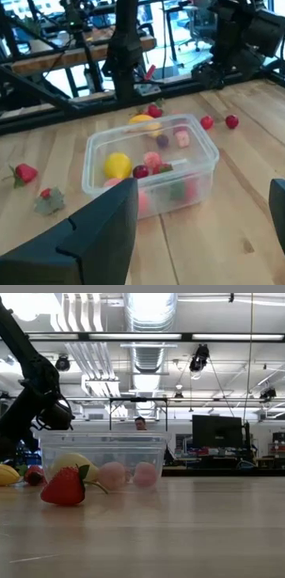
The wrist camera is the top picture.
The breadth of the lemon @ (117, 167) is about 3.9 cm.
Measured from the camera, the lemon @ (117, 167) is 43.8 cm away.
